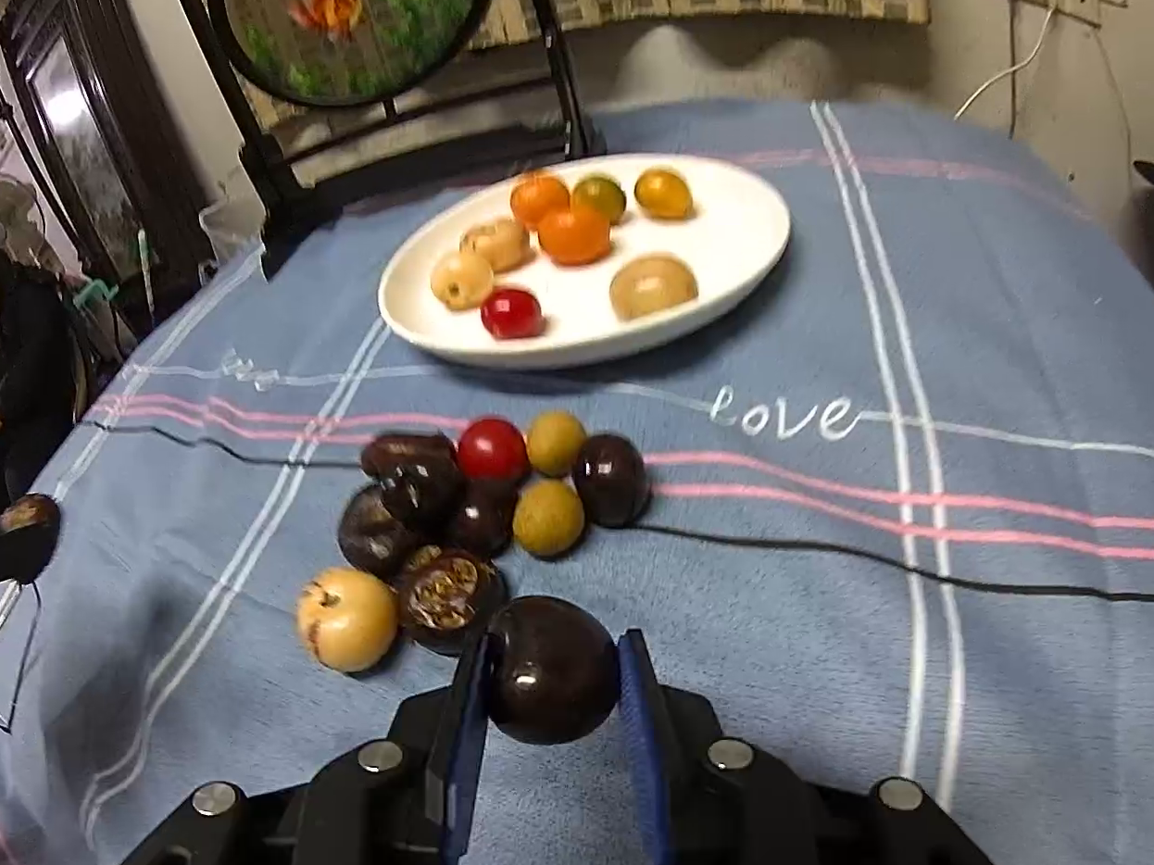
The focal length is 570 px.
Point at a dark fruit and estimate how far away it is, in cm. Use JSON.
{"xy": [552, 686], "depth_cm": 10.9}
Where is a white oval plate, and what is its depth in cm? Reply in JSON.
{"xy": [737, 231], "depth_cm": 30.9}
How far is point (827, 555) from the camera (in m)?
0.182
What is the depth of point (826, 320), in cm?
25.4
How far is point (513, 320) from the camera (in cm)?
28.3
